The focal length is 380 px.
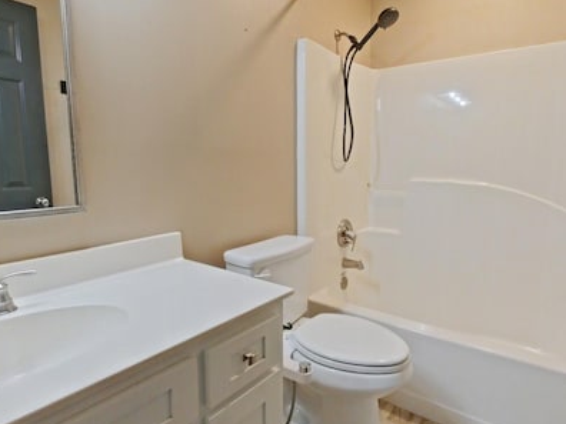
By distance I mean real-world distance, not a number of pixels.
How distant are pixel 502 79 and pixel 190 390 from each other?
209 centimetres

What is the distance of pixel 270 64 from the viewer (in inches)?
67.0

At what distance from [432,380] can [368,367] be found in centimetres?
59

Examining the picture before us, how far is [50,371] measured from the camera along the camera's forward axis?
2.20 feet

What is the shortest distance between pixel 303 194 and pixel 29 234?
3.92 feet

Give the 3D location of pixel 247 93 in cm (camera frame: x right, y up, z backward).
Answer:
(-14, 50, -160)

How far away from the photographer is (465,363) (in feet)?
5.16

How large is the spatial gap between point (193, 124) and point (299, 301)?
2.87ft

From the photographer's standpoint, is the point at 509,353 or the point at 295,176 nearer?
the point at 509,353

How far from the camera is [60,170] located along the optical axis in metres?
1.10

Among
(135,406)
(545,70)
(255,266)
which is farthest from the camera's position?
(545,70)

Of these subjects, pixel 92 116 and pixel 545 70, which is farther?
pixel 545 70

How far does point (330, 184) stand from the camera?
214 centimetres

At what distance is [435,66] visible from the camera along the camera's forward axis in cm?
217

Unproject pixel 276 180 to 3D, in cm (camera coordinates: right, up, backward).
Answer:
(-2, 15, -181)

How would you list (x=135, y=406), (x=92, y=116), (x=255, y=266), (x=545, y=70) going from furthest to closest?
(x=545, y=70) → (x=255, y=266) → (x=92, y=116) → (x=135, y=406)

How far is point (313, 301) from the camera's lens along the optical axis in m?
1.90

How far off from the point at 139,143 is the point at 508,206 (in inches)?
73.3

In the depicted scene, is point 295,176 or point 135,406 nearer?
point 135,406

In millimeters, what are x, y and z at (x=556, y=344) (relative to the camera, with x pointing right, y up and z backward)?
(1382, -666, -1857)

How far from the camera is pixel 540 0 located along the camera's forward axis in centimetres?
189

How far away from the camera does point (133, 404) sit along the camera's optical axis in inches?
28.3

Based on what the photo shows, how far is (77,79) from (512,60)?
202cm
